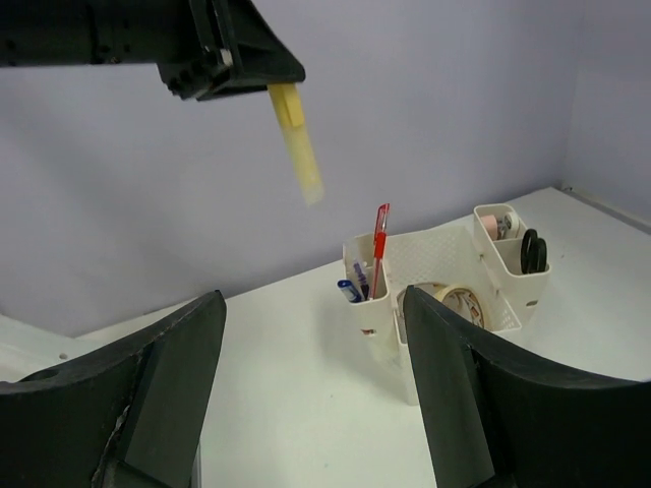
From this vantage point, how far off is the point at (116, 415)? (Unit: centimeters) Looks like 7 centimeters.
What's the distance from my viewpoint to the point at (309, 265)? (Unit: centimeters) 72 centimeters, roughly.
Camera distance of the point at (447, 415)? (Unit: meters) I'd estimate 0.10 meters.
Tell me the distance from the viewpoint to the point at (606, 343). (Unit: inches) It's 18 inches away.
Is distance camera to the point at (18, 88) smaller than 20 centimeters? No
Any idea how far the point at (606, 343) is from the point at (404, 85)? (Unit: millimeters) Estimated: 441 millimeters.
